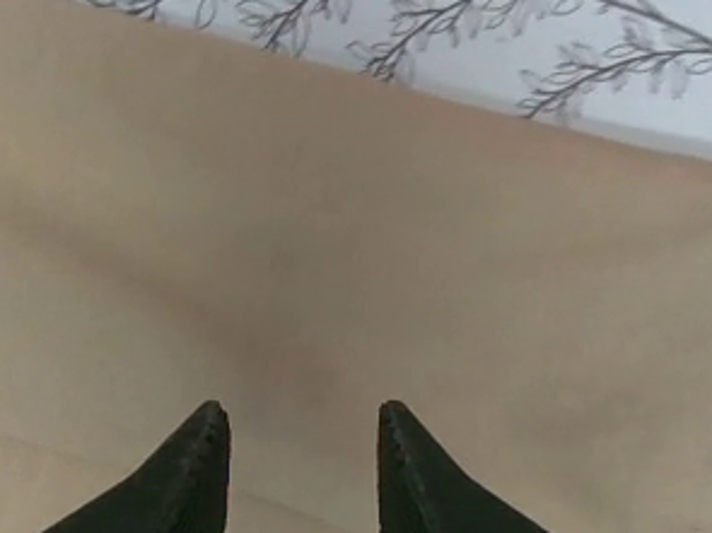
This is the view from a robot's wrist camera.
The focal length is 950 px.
Question: What depth does the camera see the spot at (124, 396) at (cm)? Round it.
Answer: 20

Question: Can you tell how far the spot at (370, 449) is from the camera (cm)? Round it.
Answer: 20

Question: What is the depth value of the spot at (430, 68) (cm)? Round it.
Answer: 19

Question: Now find how far the spot at (430, 68) is from the spot at (498, 150). (in cm) Round it.
Answer: 2

Question: Estimate depth: the spot at (368, 116). (in cm) Round it.
Answer: 19

Question: 34 cm: is the spot at (498, 150) farther than that from the camera?
Answer: no

Question: I'm wondering how far the spot at (146, 442) is from the spot at (368, 116). (in cm) Round it.
Answer: 8

Question: What's the camera depth reading for the spot at (146, 442) (cm)? Round it.
Answer: 20

